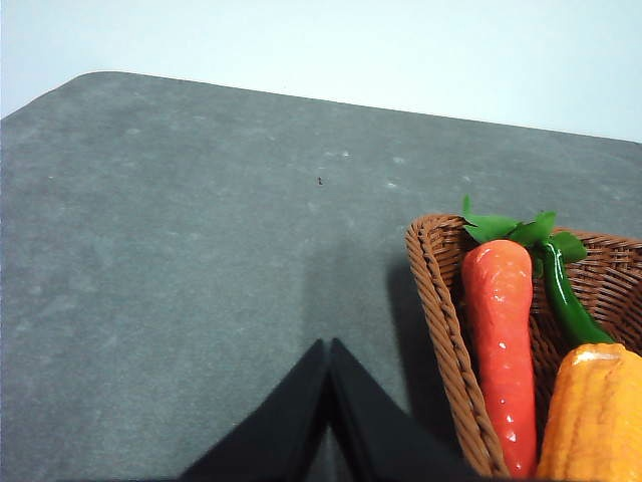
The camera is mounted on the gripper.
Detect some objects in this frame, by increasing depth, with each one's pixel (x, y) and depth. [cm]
- orange vegetable: [594, 427]; 19.2 cm
- red chili pepper: [497, 275]; 26.5 cm
- green chili pepper: [580, 327]; 27.8 cm
- brown wicker basket: [608, 281]; 32.6 cm

